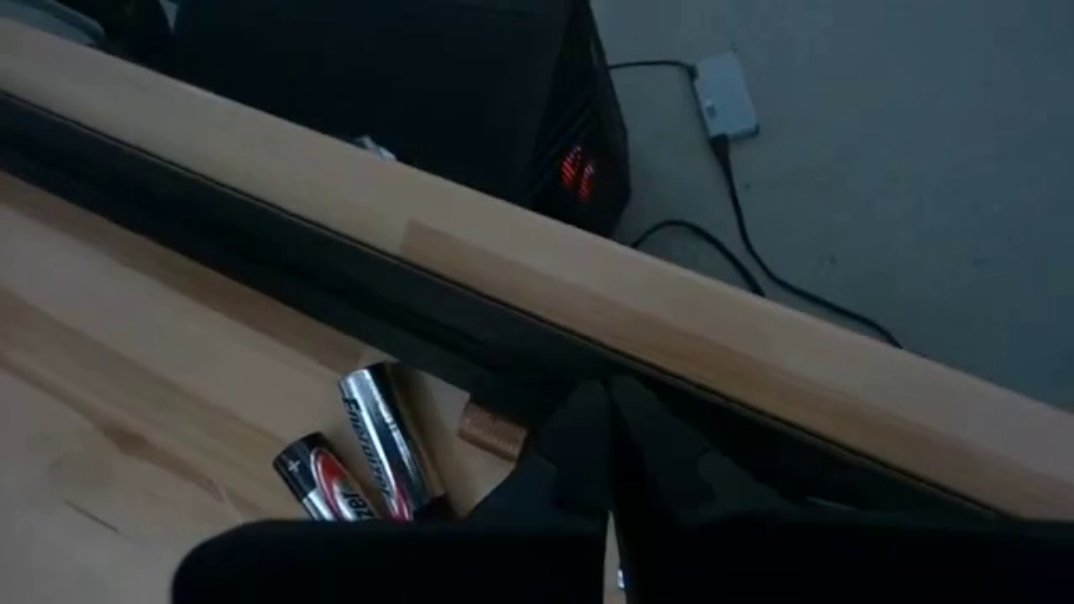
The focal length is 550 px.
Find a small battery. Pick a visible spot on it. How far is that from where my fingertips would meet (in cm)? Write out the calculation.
Where the fingertips would meet: pixel (593, 397), depth ≈ 10.9 cm
Small battery: pixel (319, 479), depth ≈ 12.4 cm
Ahead = object depth - fingertip depth = 12.4 - 10.9 = 1.5 cm
Right of the fingertips ≈ -6.1 cm
Down from the fingertips ≈ 2.1 cm
Total distance = √(ahead² + right² + down²) = √(1.5² + (-6.1)² + 2.1²) = 6.6 cm
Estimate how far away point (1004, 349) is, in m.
0.694
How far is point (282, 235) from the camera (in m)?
0.125
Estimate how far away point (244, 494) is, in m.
0.147
